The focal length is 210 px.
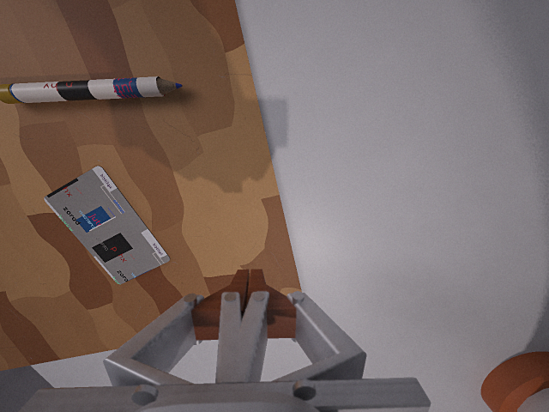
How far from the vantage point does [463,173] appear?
0.150m

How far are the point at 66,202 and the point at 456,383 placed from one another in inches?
15.73

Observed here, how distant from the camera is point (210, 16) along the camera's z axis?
0.120 m

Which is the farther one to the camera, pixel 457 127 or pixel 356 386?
pixel 457 127

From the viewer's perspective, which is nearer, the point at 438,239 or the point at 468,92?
the point at 468,92

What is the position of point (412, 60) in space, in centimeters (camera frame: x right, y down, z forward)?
(8.6, -9.1, 12.8)

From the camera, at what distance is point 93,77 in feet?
0.423

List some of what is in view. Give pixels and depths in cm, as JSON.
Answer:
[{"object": "pen", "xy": [86, 89], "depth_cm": 12.2}, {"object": "card", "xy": [107, 225], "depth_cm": 15.8}]

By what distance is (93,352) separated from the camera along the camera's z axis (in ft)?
0.649

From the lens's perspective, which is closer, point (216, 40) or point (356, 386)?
point (356, 386)

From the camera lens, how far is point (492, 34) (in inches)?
4.91

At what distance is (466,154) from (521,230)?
0.276 ft

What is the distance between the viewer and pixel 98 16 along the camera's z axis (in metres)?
0.120

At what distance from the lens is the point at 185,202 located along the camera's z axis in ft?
0.504

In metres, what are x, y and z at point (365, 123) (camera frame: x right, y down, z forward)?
(0.062, -0.056, 0.139)

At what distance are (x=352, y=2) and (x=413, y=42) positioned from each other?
1.76 inches

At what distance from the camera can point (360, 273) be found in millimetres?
175

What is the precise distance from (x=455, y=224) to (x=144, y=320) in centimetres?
27.7
